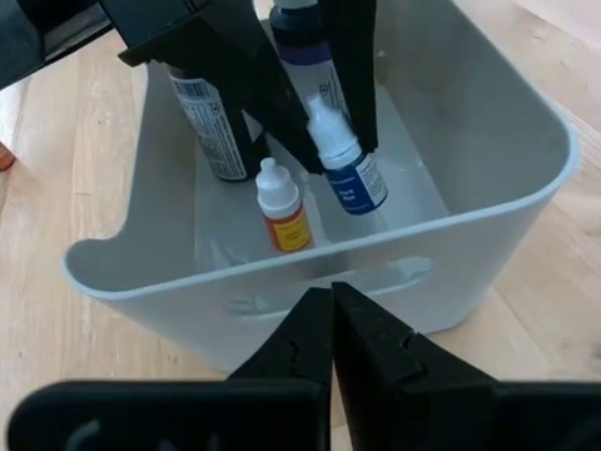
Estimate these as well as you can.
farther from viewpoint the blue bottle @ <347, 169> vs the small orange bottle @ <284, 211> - the small orange bottle
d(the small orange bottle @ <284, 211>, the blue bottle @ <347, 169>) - 3.8 cm
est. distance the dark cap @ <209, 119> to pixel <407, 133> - 10.9 cm
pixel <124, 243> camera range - 13.8 cm
